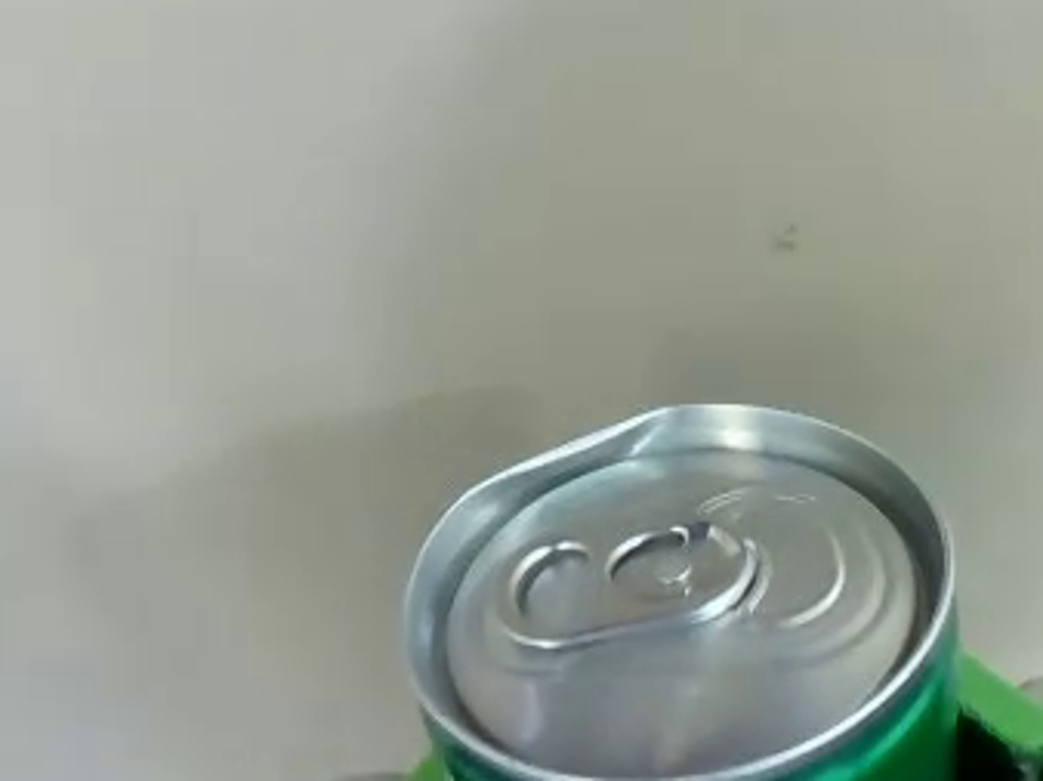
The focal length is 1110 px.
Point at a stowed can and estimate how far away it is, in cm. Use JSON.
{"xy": [686, 622], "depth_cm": 10.6}
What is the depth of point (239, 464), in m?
0.15
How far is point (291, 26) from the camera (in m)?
0.13
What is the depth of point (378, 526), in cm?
16.0
